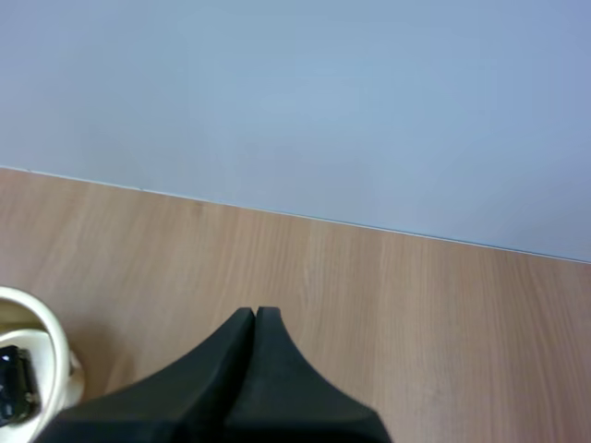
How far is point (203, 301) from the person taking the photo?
0.363 meters

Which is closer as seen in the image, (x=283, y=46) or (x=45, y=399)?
(x=283, y=46)

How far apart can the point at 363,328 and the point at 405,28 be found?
0.265 metres

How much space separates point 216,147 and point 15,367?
22.9 cm

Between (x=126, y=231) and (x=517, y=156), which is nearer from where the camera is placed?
(x=517, y=156)

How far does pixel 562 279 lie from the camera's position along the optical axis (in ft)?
1.278

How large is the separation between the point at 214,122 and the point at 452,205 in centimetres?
23.5

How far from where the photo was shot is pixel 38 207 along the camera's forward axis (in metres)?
0.406

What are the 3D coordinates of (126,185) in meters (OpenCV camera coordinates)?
(-0.203, -0.046, 0.421)

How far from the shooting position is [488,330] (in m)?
0.360

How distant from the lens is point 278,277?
378mm

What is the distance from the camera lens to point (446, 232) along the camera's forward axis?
15.44 inches

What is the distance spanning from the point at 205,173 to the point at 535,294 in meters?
0.372

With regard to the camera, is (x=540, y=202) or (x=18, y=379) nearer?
(x=18, y=379)

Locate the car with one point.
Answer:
(10, 377)

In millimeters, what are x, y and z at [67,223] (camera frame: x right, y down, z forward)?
(-258, -2, 398)

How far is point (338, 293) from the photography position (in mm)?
372

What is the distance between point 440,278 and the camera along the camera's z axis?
1.262 ft
